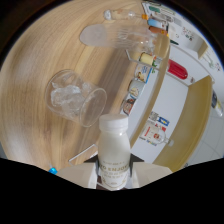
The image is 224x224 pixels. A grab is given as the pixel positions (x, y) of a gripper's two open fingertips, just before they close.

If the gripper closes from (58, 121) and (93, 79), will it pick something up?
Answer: Yes

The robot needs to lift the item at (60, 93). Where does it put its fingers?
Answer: [[65, 124], [91, 76]]

